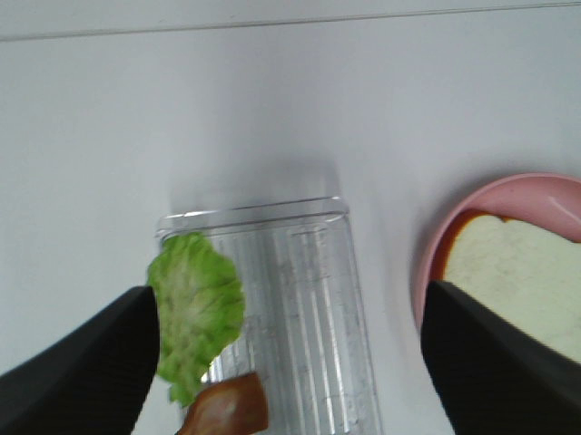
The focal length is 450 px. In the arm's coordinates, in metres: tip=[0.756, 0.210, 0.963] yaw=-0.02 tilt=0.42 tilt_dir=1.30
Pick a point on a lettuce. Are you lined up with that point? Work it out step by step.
Lettuce: pixel (194, 281)
Spot straight below the gripper: (249, 251)
Error right in the picture ≈ -0.040 m
Error up in the picture ≈ -0.021 m
Picture right, in the arm's axes = (cos(yaw), sin(yaw)) = (cos(-0.02), sin(-0.02)) = (1.000, -0.020)
Picture up, in the arm's axes = (-sin(yaw), cos(yaw)) = (0.020, 1.000)
Move = error right * picture right + error up * picture up = -0.040 * (1.000, -0.020) + (-0.021) * (0.020, 1.000) = (-0.040, -0.020) m
New position = tip + move = (0.756, 0.210) + (-0.040, -0.020) = (0.716, 0.190) m
Length of the move = sqrt((-0.040)^2 + (-0.020)^2) = 0.045 m
Lined up (within 0.02 m)? 0.045 >= 0.02, so no
